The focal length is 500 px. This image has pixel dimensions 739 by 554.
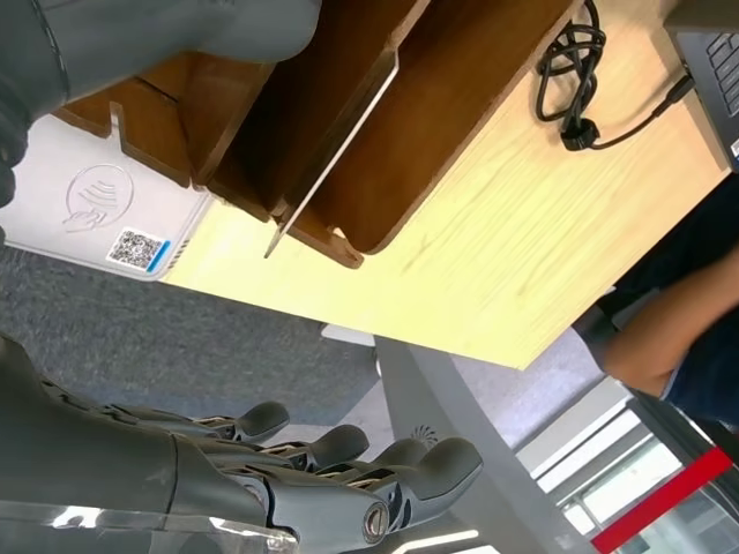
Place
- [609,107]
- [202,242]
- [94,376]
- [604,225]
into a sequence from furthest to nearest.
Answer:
[94,376], [604,225], [609,107], [202,242]

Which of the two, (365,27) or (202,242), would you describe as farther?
(202,242)

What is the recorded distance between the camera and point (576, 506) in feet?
13.562

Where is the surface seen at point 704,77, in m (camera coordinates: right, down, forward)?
(0.251, -0.150, 0.391)

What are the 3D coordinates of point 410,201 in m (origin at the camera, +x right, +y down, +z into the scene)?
(0.012, -0.023, 0.156)

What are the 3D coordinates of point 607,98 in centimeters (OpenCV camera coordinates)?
(17.6, -13.2, 38.1)

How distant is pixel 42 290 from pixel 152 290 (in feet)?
0.883

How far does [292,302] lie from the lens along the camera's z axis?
37.7 centimetres

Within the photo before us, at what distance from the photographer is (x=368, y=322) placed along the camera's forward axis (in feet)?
1.430

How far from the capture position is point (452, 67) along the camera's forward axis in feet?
0.517

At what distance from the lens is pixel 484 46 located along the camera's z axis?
150 mm

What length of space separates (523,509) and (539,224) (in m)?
0.959

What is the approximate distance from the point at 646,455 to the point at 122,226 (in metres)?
4.493

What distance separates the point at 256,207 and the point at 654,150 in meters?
0.424

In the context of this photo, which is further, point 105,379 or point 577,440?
point 577,440

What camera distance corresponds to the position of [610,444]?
391.7 cm

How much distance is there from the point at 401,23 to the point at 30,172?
169 mm

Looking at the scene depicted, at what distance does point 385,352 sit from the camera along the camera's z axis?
1570 mm

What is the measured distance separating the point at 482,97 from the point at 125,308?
4.596 ft

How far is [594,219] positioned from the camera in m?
0.484

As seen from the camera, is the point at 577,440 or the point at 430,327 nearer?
the point at 430,327

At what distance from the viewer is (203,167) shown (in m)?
0.148

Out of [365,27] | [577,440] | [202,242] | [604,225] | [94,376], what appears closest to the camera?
[365,27]
